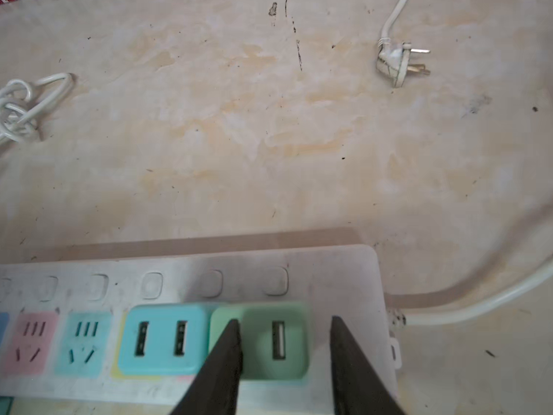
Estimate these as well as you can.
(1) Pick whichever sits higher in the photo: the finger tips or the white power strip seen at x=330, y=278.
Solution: The white power strip seen at x=330, y=278
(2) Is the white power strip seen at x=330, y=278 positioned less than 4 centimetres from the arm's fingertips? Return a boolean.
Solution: False
